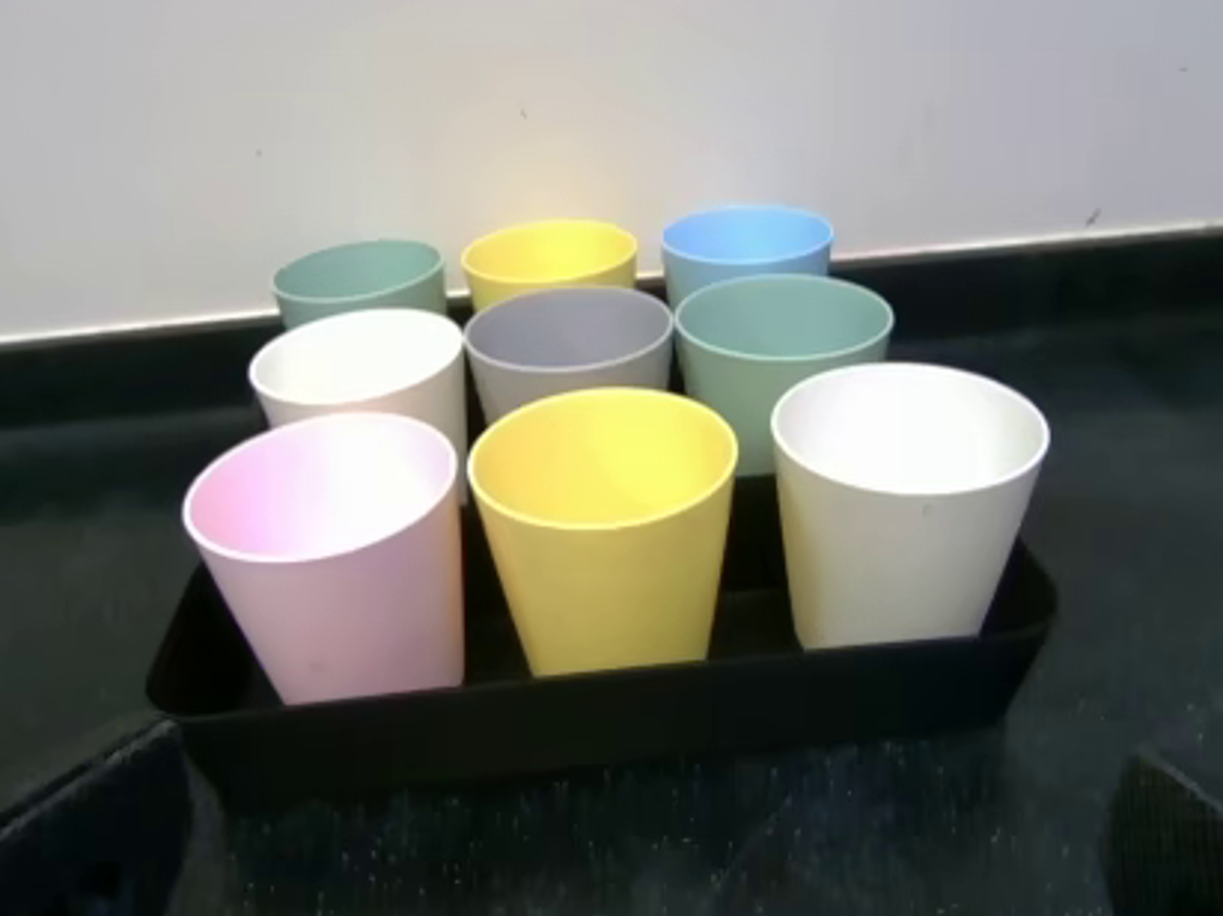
<question>If the pink cup seen at (x=322, y=507) were turned to face the green cup seen at (x=772, y=328), would it be facing to the left or right in the photo?
(1) right
(2) left</question>
<answer>1</answer>
<question>Starting at the yellow cup seen at (x=605, y=462) and applying the offset to the pink cup seen at (x=322, y=507) twice, on which side of the pink cup seen at (x=322, y=507) do you land, right or left?
(1) right
(2) left</question>
<answer>2</answer>
